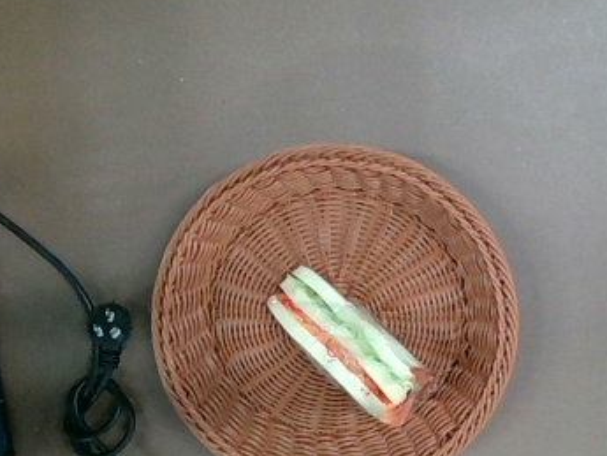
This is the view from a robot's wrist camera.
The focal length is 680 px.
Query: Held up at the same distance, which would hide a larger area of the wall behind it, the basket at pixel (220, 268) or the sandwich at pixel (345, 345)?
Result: The basket.
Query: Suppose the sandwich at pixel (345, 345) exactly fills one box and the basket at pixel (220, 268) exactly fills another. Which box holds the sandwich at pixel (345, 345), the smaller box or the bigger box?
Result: The smaller box.
